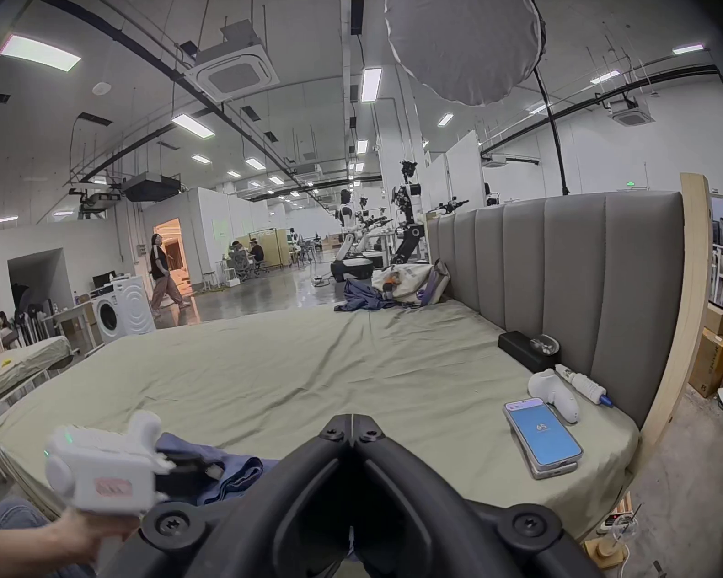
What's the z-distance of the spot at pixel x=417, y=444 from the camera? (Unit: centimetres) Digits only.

33.9

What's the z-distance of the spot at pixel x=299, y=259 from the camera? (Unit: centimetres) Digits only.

737.2

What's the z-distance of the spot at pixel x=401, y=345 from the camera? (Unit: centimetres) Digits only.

69.1

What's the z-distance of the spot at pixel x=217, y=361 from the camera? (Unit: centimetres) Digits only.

71.6

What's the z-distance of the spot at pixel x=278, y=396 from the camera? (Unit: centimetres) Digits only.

50.9

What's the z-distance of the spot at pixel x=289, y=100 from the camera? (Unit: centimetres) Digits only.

585.5

